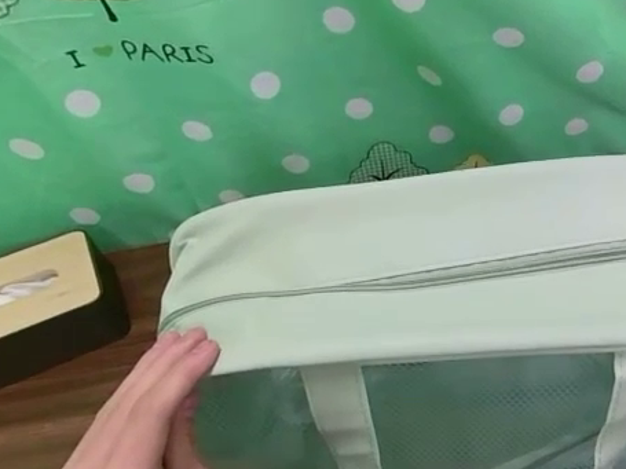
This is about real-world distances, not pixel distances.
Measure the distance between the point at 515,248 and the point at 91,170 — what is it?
471 mm

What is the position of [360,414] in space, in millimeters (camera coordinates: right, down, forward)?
(23, 96, 311)

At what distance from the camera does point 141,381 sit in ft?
0.993

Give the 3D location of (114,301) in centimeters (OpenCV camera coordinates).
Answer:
(-19.5, 7.6, 72.2)

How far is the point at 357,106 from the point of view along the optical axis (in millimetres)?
641

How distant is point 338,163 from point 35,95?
0.882 ft

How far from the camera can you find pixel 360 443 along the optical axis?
0.327 meters

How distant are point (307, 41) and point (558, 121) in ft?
0.890

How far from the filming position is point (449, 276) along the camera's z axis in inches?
13.32

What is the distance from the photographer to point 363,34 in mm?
576

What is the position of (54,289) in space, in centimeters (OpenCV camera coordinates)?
(-22.9, 5.6, 66.4)

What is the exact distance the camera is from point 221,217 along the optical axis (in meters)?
0.391

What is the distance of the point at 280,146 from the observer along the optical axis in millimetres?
655

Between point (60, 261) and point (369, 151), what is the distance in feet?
1.042

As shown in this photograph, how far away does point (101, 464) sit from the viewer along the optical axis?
0.282 metres

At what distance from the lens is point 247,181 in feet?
2.251
